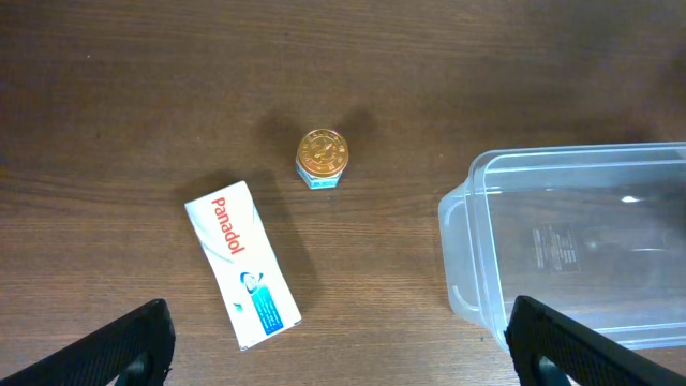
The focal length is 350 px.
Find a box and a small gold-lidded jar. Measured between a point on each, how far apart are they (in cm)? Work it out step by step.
Box: at (222, 212), depth ~ 27.4 cm
Small gold-lidded jar: at (323, 149), depth ~ 27.2 cm
Offset in the image plane ~ 9.4 cm
Depth offset = 27.4 - 27.2 = 0.2 cm
Distance = sqrt(offset in the image plane**2 + depth offset**2) = sqrt(9.4**2 + 0.2**2) = 9.4 cm
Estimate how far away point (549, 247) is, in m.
0.33
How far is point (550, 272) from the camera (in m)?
0.32
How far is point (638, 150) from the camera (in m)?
0.24
